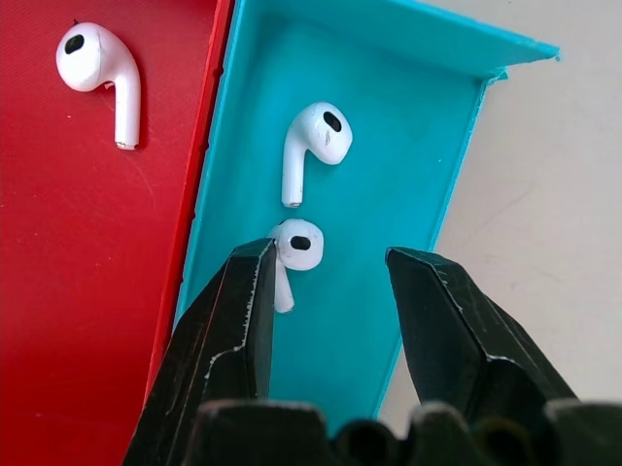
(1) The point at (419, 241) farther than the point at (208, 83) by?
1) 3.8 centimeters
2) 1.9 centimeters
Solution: 1)
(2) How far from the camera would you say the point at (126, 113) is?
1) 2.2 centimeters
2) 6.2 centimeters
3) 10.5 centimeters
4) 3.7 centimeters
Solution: 3)
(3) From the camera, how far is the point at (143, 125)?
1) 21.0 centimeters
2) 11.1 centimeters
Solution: 2)
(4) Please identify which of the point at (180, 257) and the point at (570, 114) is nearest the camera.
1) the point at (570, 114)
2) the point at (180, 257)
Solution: 2)
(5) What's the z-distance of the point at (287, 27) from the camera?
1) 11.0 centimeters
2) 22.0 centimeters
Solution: 1)
